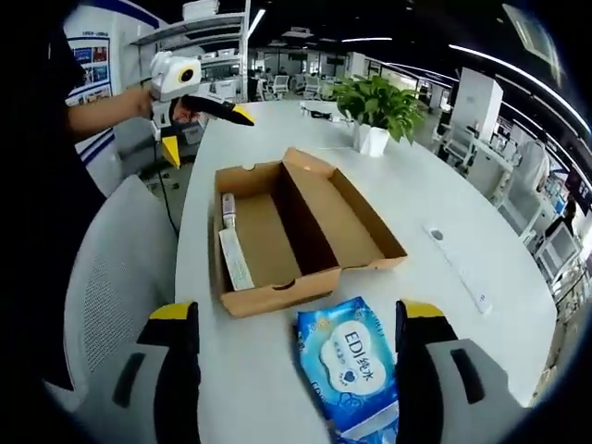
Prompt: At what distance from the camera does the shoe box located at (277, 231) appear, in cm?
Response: 39.6

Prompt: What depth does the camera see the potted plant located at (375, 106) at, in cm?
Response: 52.6

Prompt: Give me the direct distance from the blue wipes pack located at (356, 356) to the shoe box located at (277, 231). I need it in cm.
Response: 27.6

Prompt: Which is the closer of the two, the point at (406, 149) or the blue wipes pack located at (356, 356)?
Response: blue wipes pack located at (356, 356)

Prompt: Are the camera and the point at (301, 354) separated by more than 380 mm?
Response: no

